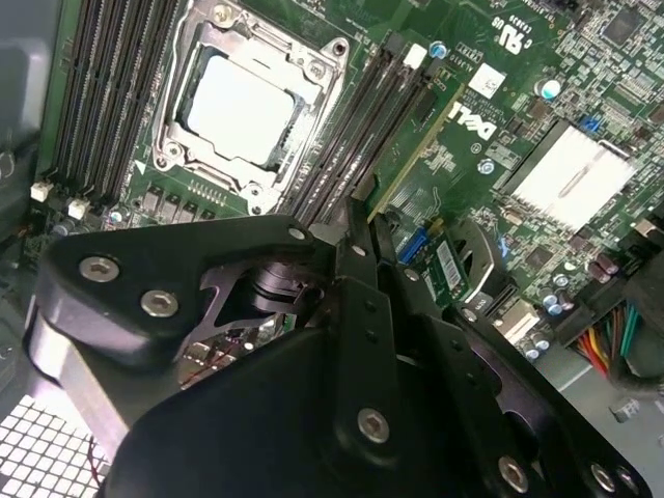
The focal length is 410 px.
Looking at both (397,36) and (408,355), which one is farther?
(397,36)

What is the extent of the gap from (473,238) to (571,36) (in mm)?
98

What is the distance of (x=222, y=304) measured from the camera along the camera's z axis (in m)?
0.10

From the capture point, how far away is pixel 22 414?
0.660 feet

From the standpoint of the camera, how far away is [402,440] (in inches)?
2.49

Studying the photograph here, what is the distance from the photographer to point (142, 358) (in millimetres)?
67

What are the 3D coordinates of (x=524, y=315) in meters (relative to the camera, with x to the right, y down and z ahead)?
(0.114, 0.041, 0.240)

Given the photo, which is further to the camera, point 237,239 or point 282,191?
point 282,191

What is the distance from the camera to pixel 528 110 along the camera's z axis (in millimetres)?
195

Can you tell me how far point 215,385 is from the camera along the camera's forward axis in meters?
0.07

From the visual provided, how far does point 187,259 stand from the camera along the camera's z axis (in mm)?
84

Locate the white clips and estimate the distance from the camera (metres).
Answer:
(415, 54), 0.170 metres

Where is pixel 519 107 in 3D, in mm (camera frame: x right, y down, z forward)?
(90, -67, 195)

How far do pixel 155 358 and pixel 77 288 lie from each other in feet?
0.06

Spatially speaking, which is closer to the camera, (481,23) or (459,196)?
(481,23)

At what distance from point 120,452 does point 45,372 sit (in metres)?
0.03

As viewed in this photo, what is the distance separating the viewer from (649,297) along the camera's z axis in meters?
0.20

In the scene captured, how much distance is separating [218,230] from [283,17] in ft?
0.42
